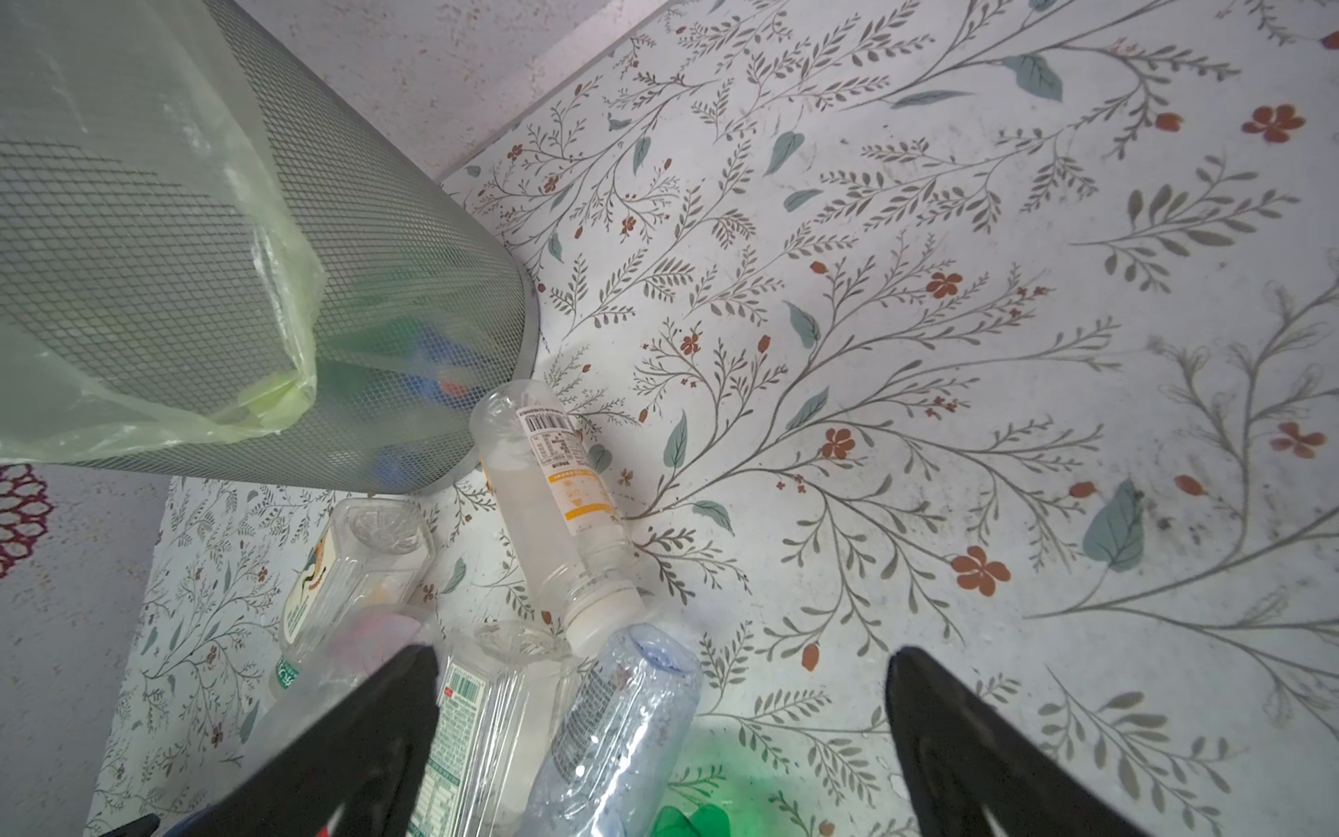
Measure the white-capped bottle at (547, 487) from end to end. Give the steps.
True size ~ 14.6 cm
Opposite edges: (506, 384), (608, 636)
Apparent size = sqrt((608 - 506)**2 + (636 - 384)**2) = 272 px
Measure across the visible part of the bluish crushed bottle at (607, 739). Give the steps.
True size ~ 5.1 cm
Opposite edges: (562, 722), (673, 765)
Apparent size = sqrt((673 - 562)**2 + (765 - 722)**2) = 119 px
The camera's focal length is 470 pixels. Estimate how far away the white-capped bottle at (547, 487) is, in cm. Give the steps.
Depth = focal length * true size / apparent size = 470 * 14.6 / 272 = 25.2 cm
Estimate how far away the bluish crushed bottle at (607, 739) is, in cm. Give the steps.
Depth = focal length * true size / apparent size = 470 * 5.1 / 119 = 20.1 cm
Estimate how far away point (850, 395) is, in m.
0.240
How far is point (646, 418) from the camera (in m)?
0.294
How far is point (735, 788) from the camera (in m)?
0.215
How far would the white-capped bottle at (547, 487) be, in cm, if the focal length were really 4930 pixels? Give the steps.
Depth = focal length * true size / apparent size = 4930 * 14.6 / 272 = 264.6 cm
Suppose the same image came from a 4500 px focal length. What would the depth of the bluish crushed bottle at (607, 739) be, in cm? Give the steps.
Depth = focal length * true size / apparent size = 4500 * 5.1 / 119 = 192.9 cm
